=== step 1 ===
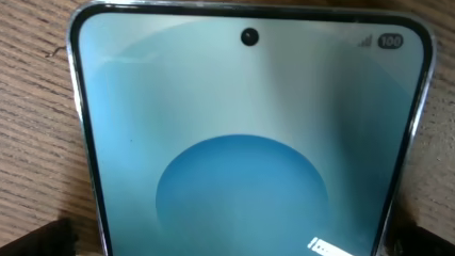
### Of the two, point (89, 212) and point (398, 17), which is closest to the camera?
point (398, 17)

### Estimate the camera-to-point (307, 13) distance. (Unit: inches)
2.7 inches

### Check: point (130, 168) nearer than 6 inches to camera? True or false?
true

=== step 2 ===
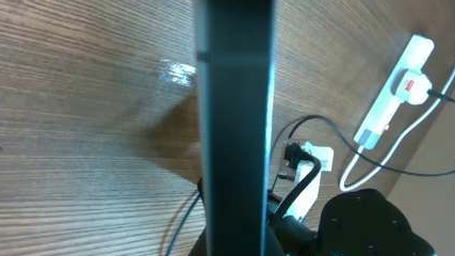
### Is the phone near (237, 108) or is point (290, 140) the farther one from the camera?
point (290, 140)

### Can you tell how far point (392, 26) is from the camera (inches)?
19.4 inches

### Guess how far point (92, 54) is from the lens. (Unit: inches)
9.5 inches

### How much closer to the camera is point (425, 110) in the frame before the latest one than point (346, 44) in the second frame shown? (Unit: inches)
14.0 inches

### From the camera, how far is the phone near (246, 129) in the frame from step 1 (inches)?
3.1 inches

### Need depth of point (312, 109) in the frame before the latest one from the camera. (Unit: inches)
3.0 inches

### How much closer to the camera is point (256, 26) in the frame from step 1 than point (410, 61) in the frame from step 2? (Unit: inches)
18.8 inches

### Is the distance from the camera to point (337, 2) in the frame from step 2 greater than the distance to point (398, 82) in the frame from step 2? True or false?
false

